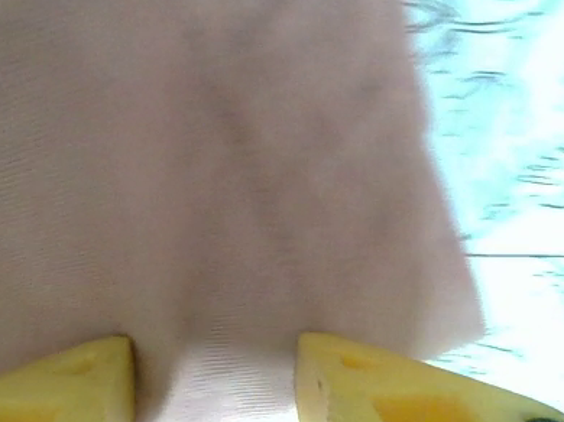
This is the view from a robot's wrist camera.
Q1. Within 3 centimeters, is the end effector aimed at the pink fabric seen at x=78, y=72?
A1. no

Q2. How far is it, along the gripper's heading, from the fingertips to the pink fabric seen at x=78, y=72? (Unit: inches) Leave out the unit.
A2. 0.3

